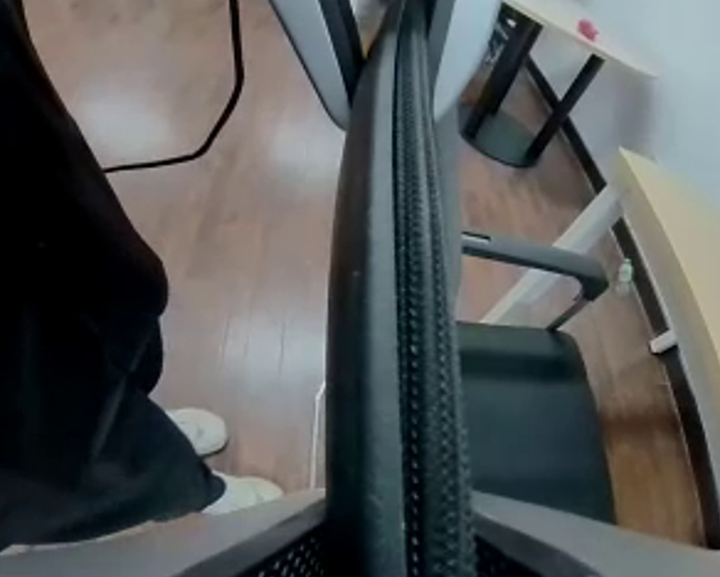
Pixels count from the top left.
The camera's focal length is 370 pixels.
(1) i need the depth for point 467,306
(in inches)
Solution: Approximately 52.5 in
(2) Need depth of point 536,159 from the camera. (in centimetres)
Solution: Approximately 196.3 cm
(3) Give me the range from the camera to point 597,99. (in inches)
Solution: Approximately 77.4 in
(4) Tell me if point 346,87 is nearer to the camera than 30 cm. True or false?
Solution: True
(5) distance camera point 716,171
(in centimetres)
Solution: Approximately 119.4 cm
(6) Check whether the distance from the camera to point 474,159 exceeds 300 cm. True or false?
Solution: False
